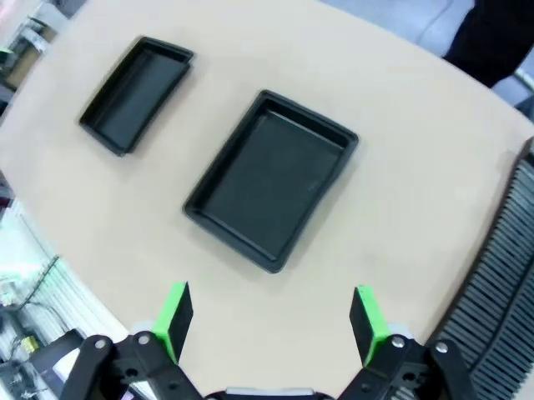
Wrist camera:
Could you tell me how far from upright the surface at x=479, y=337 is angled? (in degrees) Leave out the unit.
88
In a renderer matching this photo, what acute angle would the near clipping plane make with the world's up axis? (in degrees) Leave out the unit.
75
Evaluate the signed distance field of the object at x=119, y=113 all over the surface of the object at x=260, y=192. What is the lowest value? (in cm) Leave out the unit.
11.8
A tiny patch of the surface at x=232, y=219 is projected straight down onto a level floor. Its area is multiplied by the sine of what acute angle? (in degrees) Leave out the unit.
88
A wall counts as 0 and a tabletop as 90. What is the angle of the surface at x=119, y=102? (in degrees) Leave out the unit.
88
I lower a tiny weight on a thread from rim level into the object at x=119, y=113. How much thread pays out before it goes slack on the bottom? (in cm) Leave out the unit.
3.1
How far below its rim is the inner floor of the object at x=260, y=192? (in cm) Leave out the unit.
2.8
